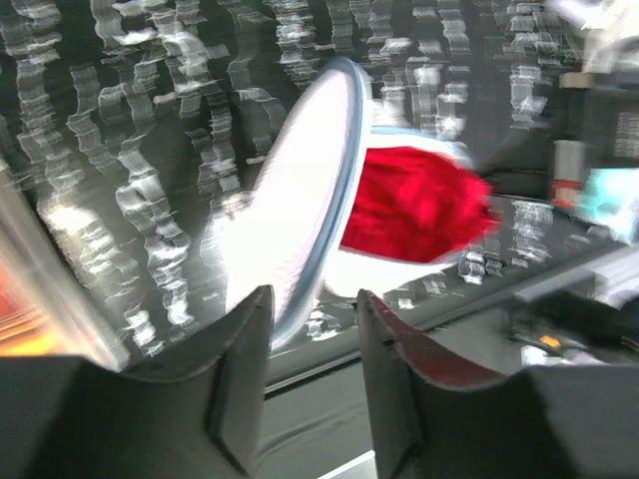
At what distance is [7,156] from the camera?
281 mm

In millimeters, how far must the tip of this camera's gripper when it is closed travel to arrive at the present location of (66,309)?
231

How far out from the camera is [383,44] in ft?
1.29

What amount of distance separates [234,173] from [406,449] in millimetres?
310

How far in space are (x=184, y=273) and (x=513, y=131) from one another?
0.43 m

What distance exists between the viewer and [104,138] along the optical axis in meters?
0.30

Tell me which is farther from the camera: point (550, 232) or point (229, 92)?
point (550, 232)

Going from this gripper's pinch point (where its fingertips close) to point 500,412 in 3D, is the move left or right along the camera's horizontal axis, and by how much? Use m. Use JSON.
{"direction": "right", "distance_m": 0.023}

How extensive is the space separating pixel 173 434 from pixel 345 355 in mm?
392

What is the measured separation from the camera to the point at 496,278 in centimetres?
52.2

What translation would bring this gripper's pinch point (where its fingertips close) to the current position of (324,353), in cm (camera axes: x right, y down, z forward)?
(0.6, 10.1, 27.5)

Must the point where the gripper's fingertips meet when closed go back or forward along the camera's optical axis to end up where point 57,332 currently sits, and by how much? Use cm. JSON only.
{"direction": "forward", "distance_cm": 11.5}

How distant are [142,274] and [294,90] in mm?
215

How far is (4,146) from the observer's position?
0.28m

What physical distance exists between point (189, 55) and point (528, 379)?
354 millimetres

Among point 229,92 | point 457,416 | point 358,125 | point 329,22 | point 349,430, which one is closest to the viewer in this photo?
point 457,416

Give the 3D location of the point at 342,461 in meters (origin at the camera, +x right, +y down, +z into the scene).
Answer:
(0.026, 0.257, 0.455)

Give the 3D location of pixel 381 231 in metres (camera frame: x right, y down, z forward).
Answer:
(0.056, -0.011, 0.360)

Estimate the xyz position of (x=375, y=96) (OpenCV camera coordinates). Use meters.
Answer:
(0.057, -0.151, 0.400)

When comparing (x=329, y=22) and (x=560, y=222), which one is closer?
(x=329, y=22)

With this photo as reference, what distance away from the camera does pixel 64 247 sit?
12.00 inches

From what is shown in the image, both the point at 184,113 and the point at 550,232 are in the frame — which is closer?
the point at 184,113

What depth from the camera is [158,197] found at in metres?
0.33

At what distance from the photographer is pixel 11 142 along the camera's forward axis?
280mm

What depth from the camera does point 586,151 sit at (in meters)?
0.27

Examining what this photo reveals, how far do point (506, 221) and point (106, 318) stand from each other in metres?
0.47

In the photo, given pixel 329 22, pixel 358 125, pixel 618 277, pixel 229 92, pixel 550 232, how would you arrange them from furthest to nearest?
pixel 618 277, pixel 550 232, pixel 329 22, pixel 229 92, pixel 358 125
